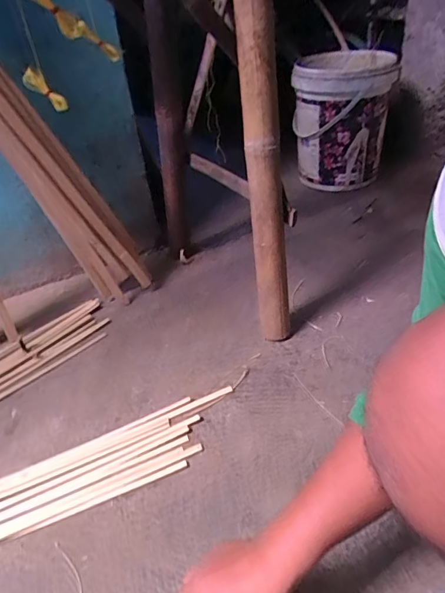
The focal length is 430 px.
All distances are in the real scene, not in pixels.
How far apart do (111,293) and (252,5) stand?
68.5cm

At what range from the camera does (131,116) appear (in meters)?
1.088

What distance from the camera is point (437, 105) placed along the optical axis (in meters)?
1.486

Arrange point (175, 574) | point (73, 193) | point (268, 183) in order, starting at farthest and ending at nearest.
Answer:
point (73, 193), point (268, 183), point (175, 574)

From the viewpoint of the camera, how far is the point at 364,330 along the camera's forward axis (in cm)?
91.8

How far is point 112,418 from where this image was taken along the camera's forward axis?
79.5 cm

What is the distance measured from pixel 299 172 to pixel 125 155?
693 mm

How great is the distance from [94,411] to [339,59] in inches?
54.69

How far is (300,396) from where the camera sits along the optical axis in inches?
31.49

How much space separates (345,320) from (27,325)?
2.377 feet

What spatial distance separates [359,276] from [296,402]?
0.440 m

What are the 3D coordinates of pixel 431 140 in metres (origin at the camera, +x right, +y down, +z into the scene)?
(0.740, -0.554, 1.533)

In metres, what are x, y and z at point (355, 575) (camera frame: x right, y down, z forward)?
(0.170, 0.357, 0.554)

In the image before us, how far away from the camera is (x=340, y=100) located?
1.321 metres

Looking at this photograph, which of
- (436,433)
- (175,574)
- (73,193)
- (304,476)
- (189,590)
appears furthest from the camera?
(73,193)

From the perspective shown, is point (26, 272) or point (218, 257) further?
point (218, 257)

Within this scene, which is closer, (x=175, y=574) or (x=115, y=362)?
(x=175, y=574)

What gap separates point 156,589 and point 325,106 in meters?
1.321

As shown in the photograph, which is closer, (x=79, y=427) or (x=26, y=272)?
(x=79, y=427)

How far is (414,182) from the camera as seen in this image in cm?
152.6

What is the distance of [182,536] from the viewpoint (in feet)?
2.041

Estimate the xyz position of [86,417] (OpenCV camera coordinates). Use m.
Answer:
(-0.250, 0.223, 0.792)

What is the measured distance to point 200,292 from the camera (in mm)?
1094
